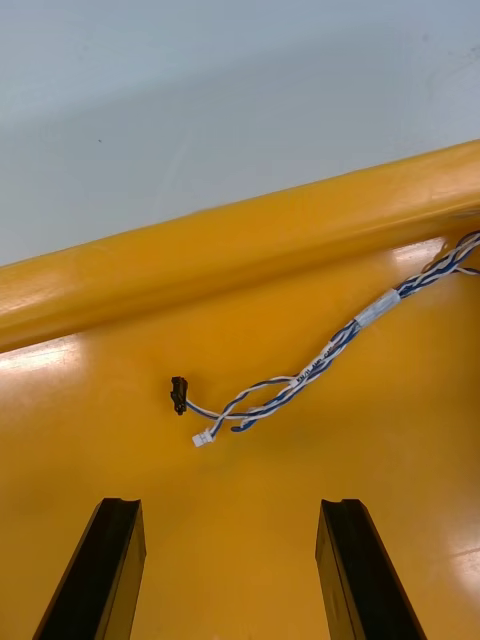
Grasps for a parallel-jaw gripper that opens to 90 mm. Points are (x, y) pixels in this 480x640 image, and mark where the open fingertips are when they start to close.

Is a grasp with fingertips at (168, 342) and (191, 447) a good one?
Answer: No

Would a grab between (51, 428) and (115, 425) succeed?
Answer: No

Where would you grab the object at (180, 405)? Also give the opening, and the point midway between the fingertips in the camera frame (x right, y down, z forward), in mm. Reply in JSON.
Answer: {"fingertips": [[146, 397], [212, 395]], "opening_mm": 27, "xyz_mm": [-21, 32, 163]}

